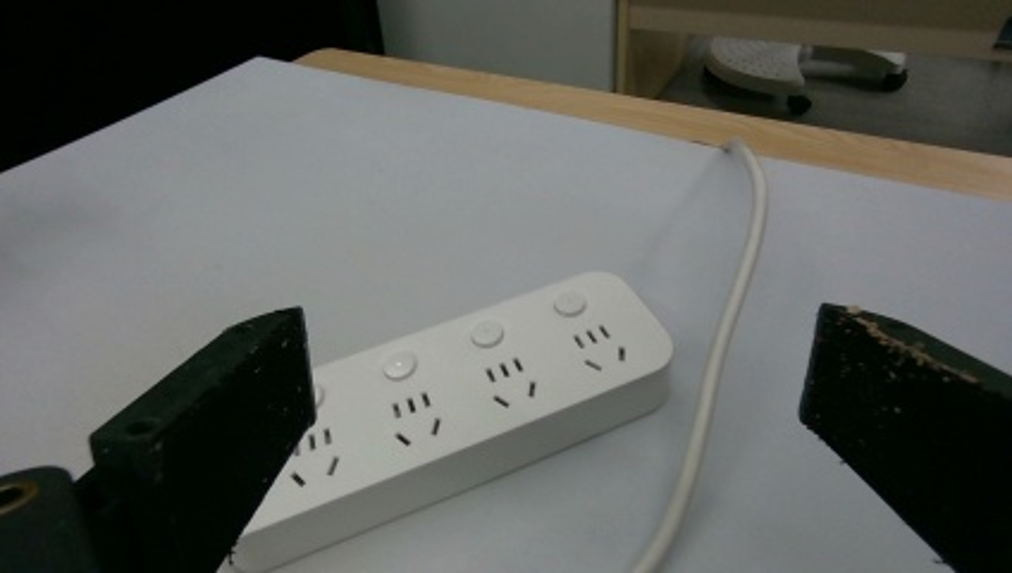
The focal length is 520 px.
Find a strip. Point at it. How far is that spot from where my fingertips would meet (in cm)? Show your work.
Where the fingertips would meet: at (546, 316), depth: about 11.2 cm
Strip: at (478, 390), depth: about 21.9 cm
Forward = object depth - fingertip depth = 21.9 - 11.2 = 10.7 cm
Right of the fingertips: about -2.0 cm
Down from the fingertips: about 3.7 cm
Total distance = sqrt(forward^2 + right^2 + down^2) = sqrt(10.7^2 + (-2.0)^2 + 3.7^2) = 11.5 cm
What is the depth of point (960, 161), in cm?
38.1
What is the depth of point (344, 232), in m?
0.361
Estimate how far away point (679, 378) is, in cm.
24.8
